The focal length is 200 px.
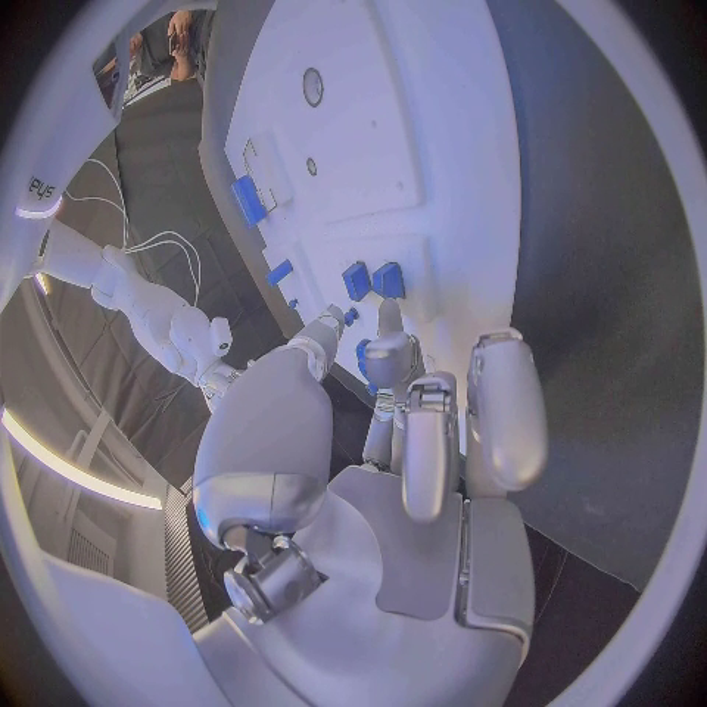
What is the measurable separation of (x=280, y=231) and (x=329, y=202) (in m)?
0.146

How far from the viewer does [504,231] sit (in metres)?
0.077

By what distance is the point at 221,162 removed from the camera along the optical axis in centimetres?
29.4

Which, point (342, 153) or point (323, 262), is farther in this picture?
point (323, 262)

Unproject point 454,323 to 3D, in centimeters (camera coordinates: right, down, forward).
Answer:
(6.8, -1.8, 13.2)

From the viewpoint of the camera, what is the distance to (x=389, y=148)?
87 mm

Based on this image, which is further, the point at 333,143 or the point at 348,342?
the point at 348,342

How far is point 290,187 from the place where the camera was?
17.8 centimetres

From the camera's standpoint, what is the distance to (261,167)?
0.528ft

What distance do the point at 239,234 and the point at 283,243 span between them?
1.142ft

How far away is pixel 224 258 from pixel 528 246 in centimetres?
124.8

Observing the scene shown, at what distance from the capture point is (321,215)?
0.540 ft

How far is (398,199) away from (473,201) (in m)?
0.043

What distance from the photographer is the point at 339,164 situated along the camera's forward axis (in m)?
0.116

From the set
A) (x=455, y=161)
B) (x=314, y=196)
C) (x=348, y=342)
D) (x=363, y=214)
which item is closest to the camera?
(x=455, y=161)

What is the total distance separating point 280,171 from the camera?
0.166 meters

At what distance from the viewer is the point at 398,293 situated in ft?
0.453

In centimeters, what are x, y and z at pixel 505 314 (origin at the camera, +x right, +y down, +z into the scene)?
(8.7, -1.9, 9.9)

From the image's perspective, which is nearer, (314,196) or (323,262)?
(314,196)

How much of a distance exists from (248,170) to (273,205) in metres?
0.078

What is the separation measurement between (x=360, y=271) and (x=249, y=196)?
0.689ft

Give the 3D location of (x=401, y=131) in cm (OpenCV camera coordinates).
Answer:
(2.2, -9.2, 7.8)

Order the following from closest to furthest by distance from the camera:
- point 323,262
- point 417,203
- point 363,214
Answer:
point 417,203 < point 363,214 < point 323,262
